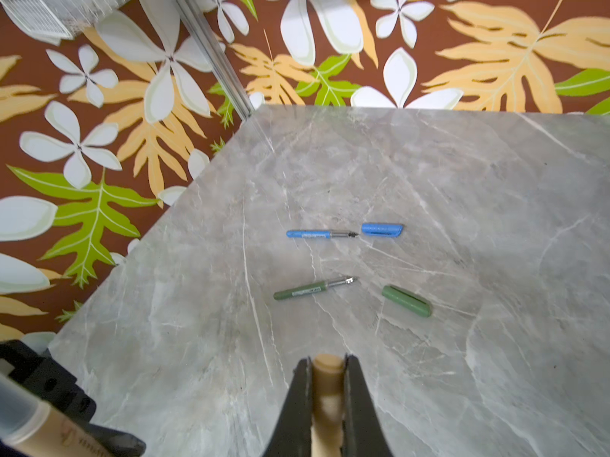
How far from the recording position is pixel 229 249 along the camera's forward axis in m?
0.477

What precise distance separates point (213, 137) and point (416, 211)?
0.610m

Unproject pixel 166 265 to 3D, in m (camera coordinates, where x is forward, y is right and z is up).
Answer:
(0.523, -0.270, -0.067)

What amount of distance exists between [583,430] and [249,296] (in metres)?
0.380

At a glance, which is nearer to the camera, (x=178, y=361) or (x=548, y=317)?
(x=548, y=317)

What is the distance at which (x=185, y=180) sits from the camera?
28.23 inches

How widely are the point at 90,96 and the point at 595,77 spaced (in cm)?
83.4

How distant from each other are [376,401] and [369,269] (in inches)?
5.66

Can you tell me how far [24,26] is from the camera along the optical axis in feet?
1.404

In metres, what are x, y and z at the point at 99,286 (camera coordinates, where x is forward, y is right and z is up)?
(0.628, -0.476, -0.125)

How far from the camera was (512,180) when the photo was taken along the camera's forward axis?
0.335 m

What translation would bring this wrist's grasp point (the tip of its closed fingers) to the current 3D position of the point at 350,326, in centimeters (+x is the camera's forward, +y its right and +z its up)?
(22.3, 5.1, -6.4)

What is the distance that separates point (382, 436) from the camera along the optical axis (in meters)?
0.061

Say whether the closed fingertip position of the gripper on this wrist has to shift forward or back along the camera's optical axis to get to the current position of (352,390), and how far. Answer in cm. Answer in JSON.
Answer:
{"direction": "back", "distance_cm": 1.9}

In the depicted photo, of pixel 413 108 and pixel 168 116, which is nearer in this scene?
pixel 413 108

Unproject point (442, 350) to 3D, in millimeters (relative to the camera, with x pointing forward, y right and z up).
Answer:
(266, 148, -122)

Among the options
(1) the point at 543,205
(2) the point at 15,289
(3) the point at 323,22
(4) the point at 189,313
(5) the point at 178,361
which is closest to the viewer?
(1) the point at 543,205

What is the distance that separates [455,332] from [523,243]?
0.132m

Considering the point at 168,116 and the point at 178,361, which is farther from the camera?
the point at 168,116

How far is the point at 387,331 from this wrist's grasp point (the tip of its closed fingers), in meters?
0.231

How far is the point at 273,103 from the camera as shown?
28.54 inches

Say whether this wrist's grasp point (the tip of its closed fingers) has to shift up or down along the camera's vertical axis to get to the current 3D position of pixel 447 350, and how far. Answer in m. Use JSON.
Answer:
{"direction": "down", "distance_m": 0.071}

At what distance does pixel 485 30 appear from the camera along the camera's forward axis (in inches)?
13.69

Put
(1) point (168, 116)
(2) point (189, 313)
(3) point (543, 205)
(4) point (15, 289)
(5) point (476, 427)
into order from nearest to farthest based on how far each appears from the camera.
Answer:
1. (5) point (476, 427)
2. (3) point (543, 205)
3. (2) point (189, 313)
4. (4) point (15, 289)
5. (1) point (168, 116)

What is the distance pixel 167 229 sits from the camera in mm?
588

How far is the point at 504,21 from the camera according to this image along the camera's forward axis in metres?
0.329

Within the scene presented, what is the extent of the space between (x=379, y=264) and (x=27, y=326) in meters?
0.694
